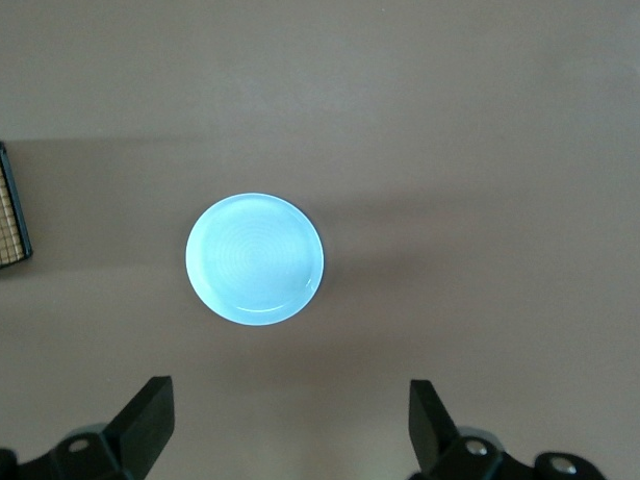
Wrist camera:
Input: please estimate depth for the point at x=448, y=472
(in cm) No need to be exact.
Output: 9 cm
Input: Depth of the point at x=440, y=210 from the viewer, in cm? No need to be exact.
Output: 55 cm
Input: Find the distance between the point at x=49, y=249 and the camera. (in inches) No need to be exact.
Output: 22 in
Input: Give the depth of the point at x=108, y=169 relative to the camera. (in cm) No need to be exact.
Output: 53 cm
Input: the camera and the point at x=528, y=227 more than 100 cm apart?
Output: no
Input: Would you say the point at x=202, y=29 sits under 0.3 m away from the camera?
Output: no
